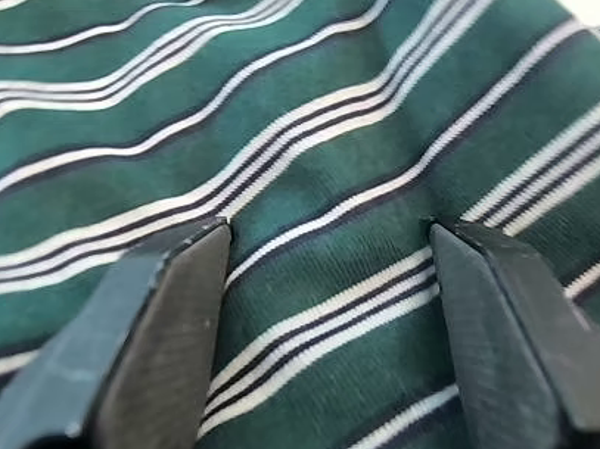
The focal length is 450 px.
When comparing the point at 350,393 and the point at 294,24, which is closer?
the point at 350,393

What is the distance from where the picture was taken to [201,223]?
3.47 inches

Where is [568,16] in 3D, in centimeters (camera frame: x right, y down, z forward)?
(5.3, -4.1, 8.6)

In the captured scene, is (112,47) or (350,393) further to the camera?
(112,47)

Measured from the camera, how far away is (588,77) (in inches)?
3.22

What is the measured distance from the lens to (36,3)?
4.96 inches

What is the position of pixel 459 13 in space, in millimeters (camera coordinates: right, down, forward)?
(35, -46, 96)

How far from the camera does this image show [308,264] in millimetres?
93

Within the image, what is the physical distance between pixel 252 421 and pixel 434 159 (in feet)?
0.216

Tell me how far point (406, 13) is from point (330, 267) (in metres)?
0.066

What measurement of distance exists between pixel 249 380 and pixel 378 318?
0.092ft

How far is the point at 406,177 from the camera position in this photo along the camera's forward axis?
101 millimetres

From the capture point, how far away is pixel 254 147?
10.5 centimetres

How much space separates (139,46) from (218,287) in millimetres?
71

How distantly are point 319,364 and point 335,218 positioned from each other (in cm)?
3.0

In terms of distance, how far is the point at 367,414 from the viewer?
0.083 meters

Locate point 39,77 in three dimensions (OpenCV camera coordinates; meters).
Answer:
(-0.063, -0.036, 0.112)

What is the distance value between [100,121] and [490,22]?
3.55 inches

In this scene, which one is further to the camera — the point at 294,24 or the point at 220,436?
the point at 294,24

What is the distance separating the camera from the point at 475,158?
9.4cm

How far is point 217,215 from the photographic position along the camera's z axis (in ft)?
0.330
